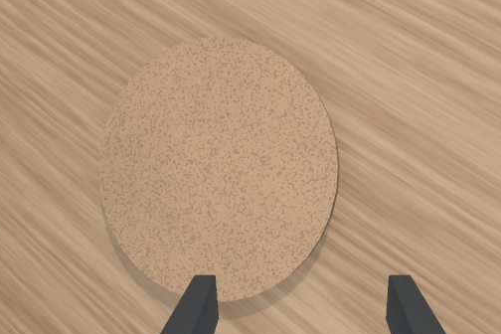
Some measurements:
Is the coaster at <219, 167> or the spot at <409, 33> nearer my end effector?
Answer:
coaster
